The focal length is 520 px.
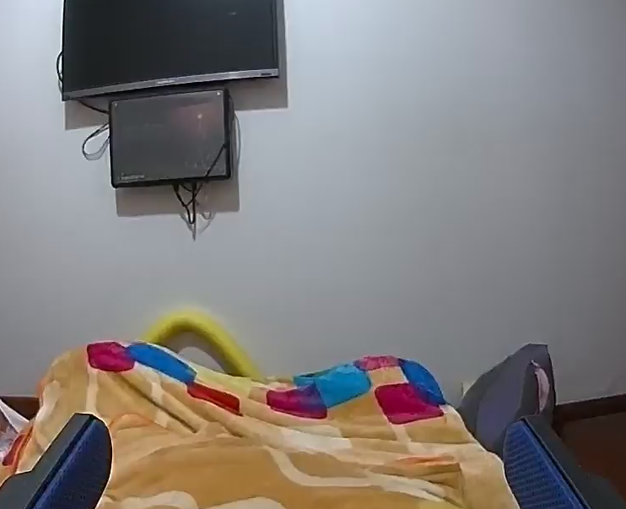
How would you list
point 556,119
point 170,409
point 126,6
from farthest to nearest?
point 556,119 > point 126,6 > point 170,409

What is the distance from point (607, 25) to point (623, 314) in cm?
110.9

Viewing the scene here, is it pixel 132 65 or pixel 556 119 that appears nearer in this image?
pixel 132 65

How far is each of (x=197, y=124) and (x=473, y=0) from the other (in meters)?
1.026

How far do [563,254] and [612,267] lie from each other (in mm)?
230

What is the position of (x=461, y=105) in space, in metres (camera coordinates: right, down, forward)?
(0.493, -0.495, 1.636)

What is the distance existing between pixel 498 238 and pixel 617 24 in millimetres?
997

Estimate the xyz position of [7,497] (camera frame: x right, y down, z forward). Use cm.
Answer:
(-6.0, 4.7, 8.1)

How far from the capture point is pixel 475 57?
5.305 ft

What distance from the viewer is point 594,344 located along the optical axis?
1.766 m

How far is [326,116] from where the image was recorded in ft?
5.341

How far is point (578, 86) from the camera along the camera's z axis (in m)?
1.639

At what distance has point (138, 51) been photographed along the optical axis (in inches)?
59.27

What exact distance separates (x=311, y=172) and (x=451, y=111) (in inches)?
19.99

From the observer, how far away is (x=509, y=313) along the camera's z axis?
1731 mm

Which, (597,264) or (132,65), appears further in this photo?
(597,264)

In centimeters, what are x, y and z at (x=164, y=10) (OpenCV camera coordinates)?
(-46.9, -78.4, 149.2)

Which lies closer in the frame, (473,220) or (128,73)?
(128,73)

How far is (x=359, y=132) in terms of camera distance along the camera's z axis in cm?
163.7

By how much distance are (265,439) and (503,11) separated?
62.25 inches

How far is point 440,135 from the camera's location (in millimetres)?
1646

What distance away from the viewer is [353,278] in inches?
66.76

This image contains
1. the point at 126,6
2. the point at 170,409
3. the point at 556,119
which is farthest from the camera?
the point at 556,119
